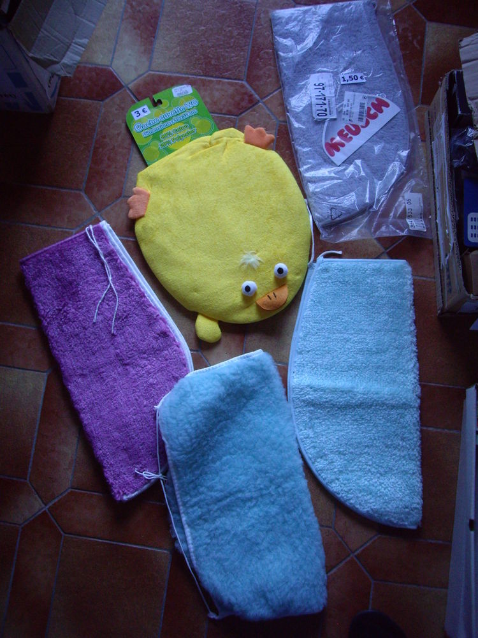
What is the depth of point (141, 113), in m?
1.541
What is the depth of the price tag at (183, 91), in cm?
155.4
